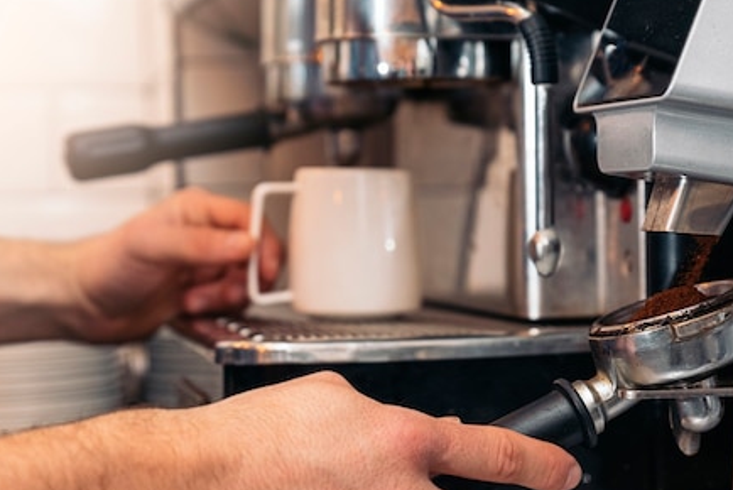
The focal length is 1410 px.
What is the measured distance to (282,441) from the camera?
47 cm

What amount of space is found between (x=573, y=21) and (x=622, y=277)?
12 centimetres

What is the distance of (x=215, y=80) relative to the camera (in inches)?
48.9

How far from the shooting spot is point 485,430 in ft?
1.57

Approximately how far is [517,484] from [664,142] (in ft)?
0.42

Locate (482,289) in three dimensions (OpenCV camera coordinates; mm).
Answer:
(61, 24, 739)

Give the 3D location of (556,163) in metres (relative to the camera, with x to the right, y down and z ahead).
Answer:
(0.09, -0.04, 0.65)

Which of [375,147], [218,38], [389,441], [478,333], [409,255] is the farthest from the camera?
[218,38]

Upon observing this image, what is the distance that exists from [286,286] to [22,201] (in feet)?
1.50

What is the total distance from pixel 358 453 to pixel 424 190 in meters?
0.39

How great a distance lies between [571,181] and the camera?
0.65m

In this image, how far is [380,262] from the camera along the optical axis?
73 cm

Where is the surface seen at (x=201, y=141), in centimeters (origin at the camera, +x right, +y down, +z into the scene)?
(-11, -7, 94)

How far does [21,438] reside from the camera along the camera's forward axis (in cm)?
48

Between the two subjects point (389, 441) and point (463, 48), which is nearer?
point (389, 441)

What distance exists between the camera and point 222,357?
0.58 metres

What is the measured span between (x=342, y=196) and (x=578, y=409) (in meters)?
0.28

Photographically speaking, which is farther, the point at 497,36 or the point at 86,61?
the point at 86,61

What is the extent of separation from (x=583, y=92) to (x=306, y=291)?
29 centimetres

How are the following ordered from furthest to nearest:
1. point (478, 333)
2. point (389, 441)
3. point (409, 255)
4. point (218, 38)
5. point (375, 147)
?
point (218, 38) → point (375, 147) → point (409, 255) → point (478, 333) → point (389, 441)

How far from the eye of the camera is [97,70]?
4.56ft

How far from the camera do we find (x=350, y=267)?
0.73 metres

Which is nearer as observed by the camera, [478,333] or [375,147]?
[478,333]
